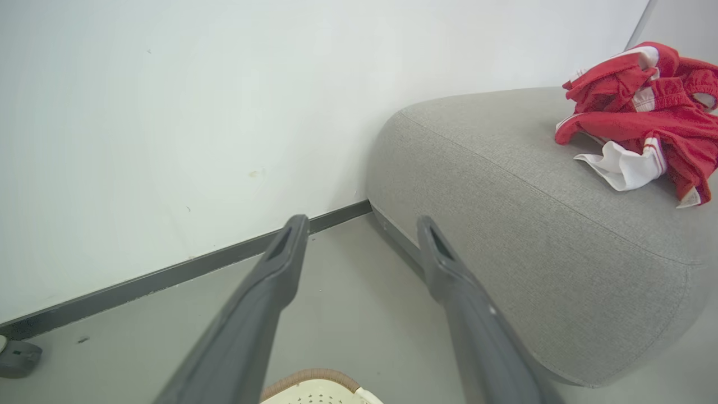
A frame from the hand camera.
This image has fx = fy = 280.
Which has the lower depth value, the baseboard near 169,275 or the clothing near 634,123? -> The clothing is closest.
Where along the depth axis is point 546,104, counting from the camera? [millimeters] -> The depth is 557 millimeters.
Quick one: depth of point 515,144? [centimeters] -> Somewhere near 42.2 centimeters.
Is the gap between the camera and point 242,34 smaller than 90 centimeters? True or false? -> true
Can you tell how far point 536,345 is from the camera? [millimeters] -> It's about 395 millimeters away.
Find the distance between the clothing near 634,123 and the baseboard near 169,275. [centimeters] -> The distance is about 80.6 centimeters.
